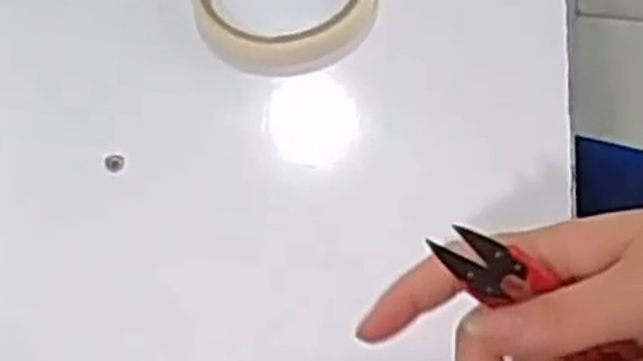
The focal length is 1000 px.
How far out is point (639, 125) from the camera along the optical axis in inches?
56.06

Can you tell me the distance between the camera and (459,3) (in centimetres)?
141.8

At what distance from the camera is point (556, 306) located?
316 mm

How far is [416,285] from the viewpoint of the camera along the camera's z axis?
359 millimetres

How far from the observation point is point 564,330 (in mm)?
313

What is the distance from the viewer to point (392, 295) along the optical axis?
1.176 feet

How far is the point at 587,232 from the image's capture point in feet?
1.104

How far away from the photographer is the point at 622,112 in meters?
1.418
